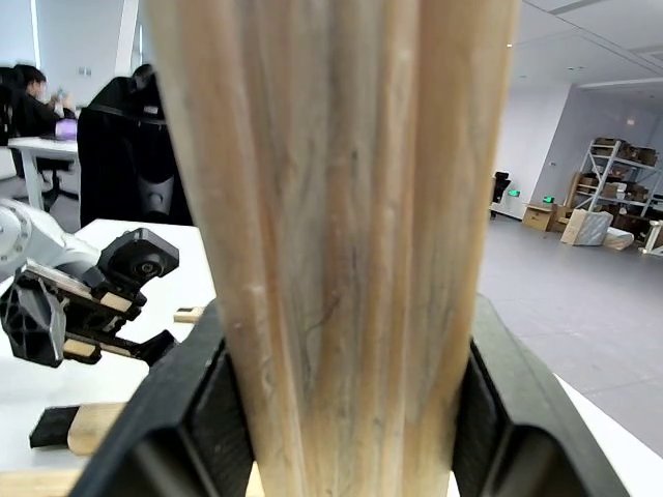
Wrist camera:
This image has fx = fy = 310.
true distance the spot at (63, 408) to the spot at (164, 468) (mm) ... 295
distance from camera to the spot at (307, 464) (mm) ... 72
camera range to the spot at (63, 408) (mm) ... 252
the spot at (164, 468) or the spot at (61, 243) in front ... spot at (164, 468)
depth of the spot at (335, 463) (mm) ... 72
